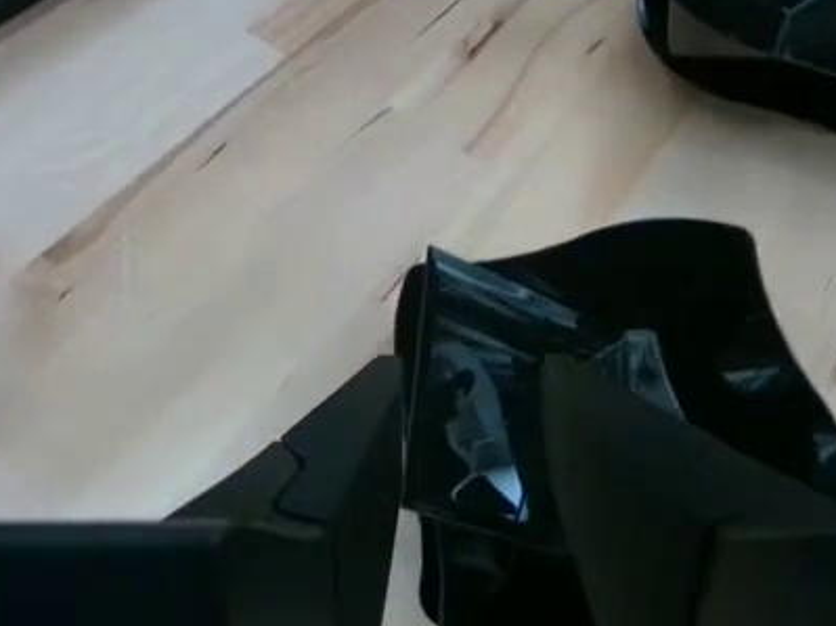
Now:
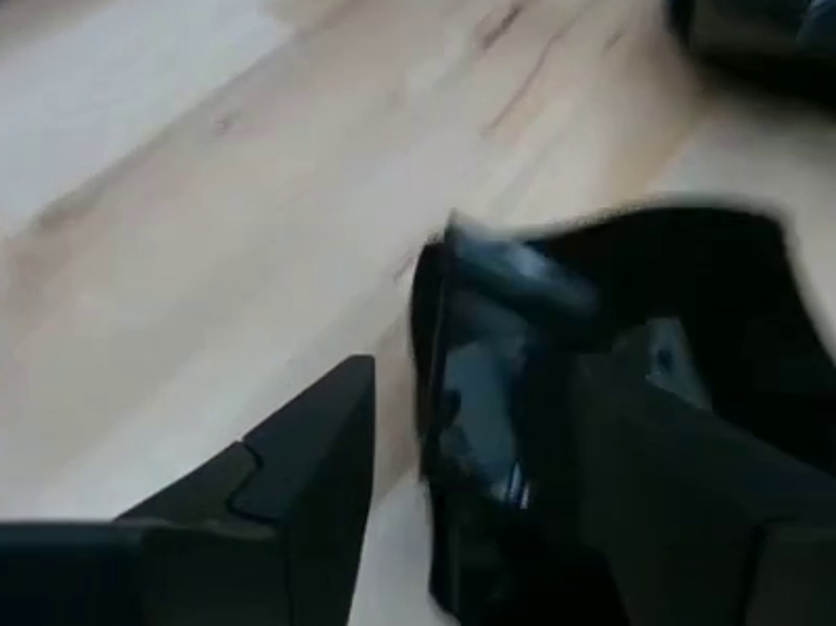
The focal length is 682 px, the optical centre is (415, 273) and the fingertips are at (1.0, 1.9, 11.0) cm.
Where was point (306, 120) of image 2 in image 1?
[296, 143]
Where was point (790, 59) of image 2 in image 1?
[764, 63]
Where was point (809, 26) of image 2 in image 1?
[785, 27]
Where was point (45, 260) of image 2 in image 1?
[54, 294]
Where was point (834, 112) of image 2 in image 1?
[809, 114]
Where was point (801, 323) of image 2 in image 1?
[770, 329]
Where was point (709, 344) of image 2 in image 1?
[681, 353]
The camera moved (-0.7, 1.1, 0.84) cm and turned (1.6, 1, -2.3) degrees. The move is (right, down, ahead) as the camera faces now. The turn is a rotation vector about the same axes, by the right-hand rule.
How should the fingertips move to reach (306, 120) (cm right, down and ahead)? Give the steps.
Match in image 1: (296, 143)
Lens distortion: small
With the camera's turn undone = (296, 143) rotated by (-1.6, -1, 2.3) degrees = (289, 157)
Disparity in y = 157 − 120 = 37 px
Pixels from centre = 157 − 273 = -116 px
Depth = (focal length × move down − pixels from centre × move ahead) ÷ disparity = (682 × 1.1 − (-116) × 0.84) ÷ 37 = (750.2 − (-97.44)) ÷ 37 = 847.64 ÷ 37 = 22.9 cm
Right of the camera = (x − centre x) × depth ÷ focal length = (306 − 415) × 22.9 ÷ 682 = -3.7 cm
Down from the camera = (y − centre y) × depth ÷ focal length = (120 − 273) × 22.9 ÷ 682 = -5.1 cm
From the fingertips = (right, down, depth) − fingertips = (-3.7, -5.1, 22.9) − (1.0, 1.9, 11.0) = (-4.7, -7.0, 11.9) cm
Between the fingers? no
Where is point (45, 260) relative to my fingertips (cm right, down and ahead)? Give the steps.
Match in image 1: (54, 294)
Lens distortion: small
With the camera's turn undone = (54, 294) rotated by (-1.6, -1, 2.3) degrees = (37, 298)
Disparity in y = 298 − 260 = 38 px
Pixels from centre = 298 − 273 = 25 px
Depth = (focal length × move down − pixels from centre × move ahead) ÷ disparity = (682 × 1.1 − 25 × 0.84) ÷ 38 = (750.2 − 21) ÷ 38 = 729.2 ÷ 38 = 19.2 cm
Right of the camera = (x − centre x) × depth ÷ focal length = (45 − 415) × 19.2 ÷ 682 = -10.4 cm
Down from the camera = (y − centre y) × depth ÷ focal length = (260 − 273) × 19.2 ÷ 682 = -0.4 cm
From the fingertips = (right, down, depth) − fingertips = (-10.4, -0.4, 19.2) − (1.0, 1.9, 11.0) = (-11.4, -2.3, 8.2) cm
Between the fingers? no
